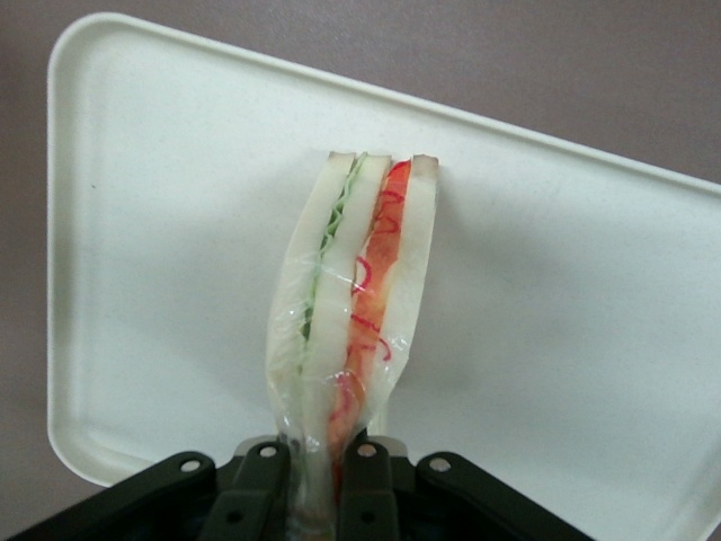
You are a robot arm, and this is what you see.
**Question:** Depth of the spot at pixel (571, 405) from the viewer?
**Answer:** 230 millimetres

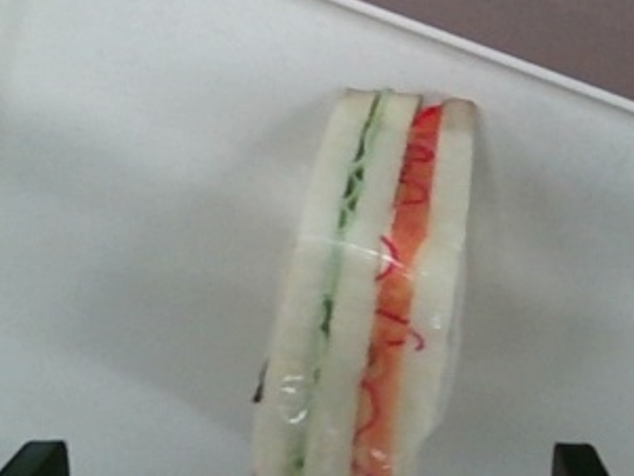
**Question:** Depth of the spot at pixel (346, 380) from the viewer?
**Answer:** 227 millimetres

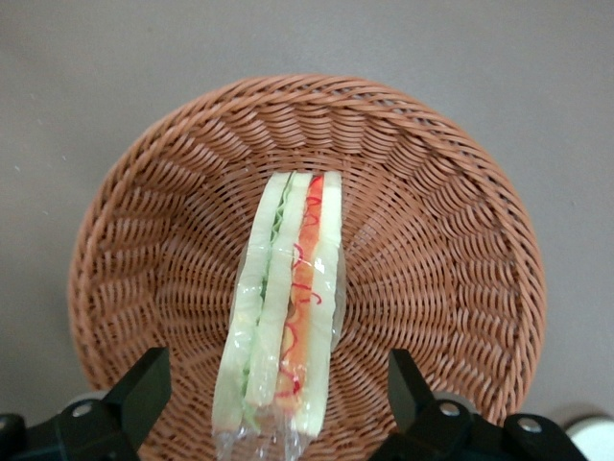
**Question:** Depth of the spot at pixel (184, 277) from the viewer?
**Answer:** 270 millimetres

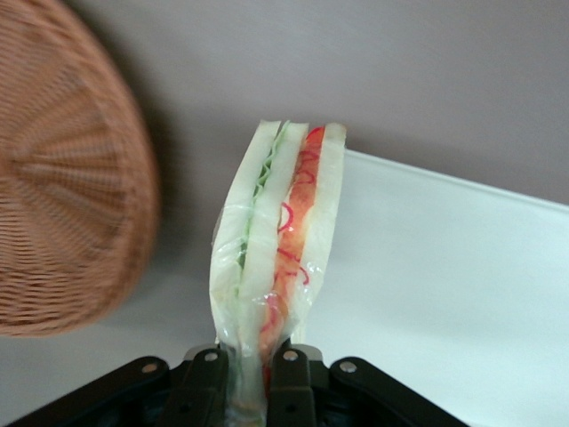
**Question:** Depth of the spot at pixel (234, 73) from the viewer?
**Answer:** 254 millimetres

